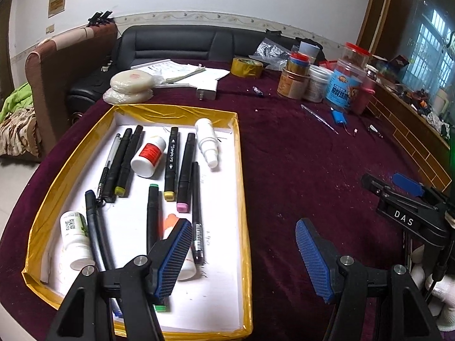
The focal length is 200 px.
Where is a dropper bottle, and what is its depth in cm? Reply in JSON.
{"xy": [206, 142], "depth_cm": 27.1}
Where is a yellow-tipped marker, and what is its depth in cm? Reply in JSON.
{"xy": [171, 163], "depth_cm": 24.1}
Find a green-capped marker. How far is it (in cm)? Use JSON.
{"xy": [153, 213], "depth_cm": 18.6}
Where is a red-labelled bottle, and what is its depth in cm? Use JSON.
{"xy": [149, 156], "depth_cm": 21.8}
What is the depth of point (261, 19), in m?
1.302
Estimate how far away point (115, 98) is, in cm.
32.8
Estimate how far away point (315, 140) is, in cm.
38.9
